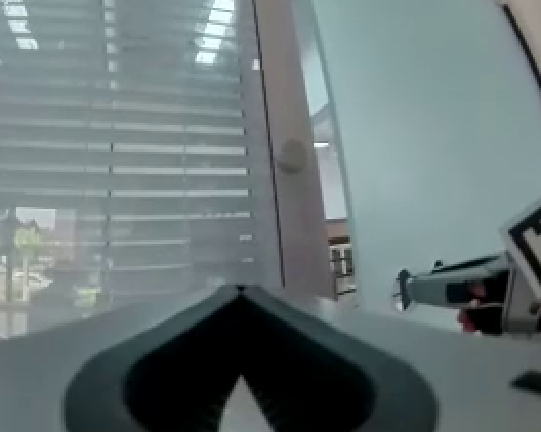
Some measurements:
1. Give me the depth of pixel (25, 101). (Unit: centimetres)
22.7 centimetres.
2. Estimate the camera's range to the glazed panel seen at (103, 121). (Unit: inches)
10.2 inches.
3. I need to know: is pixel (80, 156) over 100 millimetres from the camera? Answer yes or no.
Yes.
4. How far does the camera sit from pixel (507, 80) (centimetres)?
69.9 centimetres.
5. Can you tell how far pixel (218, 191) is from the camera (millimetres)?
303 millimetres.
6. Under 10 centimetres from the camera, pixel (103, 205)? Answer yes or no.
No.
